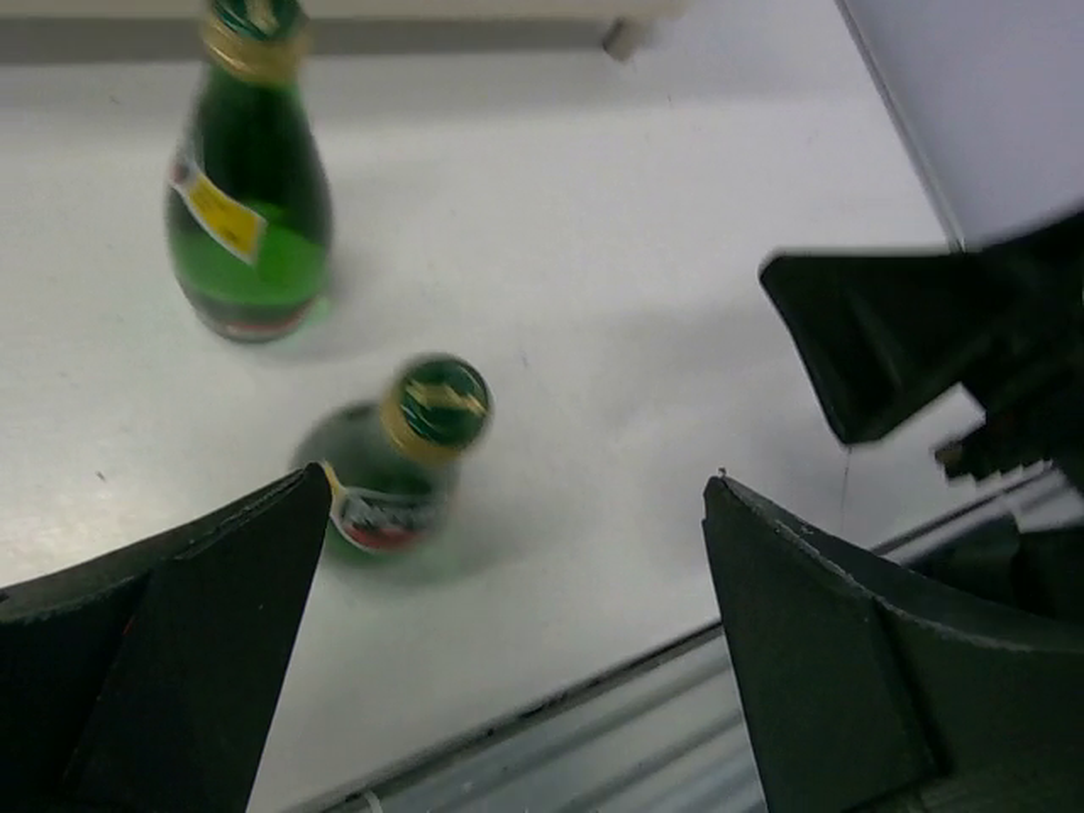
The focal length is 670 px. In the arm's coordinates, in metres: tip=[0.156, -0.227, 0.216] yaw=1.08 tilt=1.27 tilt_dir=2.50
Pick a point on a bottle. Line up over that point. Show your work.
Bottle: pixel (246, 195)
Spot straight below the gripper: (400, 551)
Error right in the picture: about -0.070 m
Error up in the picture: about 0.117 m
Picture right, in the arm's axes = (cos(yaw), sin(yaw)) = (cos(1.08), sin(1.08)) = (0.471, 0.882)
Picture up, in the arm's axes = (-sin(yaw), cos(yaw)) = (-0.882, 0.471)
Move = error right * picture right + error up * picture up = -0.070 * (0.471, 0.882) + 0.117 * (-0.882, 0.471) = (-0.136, -0.007) m
Target = tip + move = (0.156, -0.227) + (-0.136, -0.007) = (0.020, -0.234) m
Distance to move = sqrt((-0.136)^2 + (-0.007)^2) = 0.136 m
Already lined up (within 0.02 m)? 0.136 >= 0.02, so no
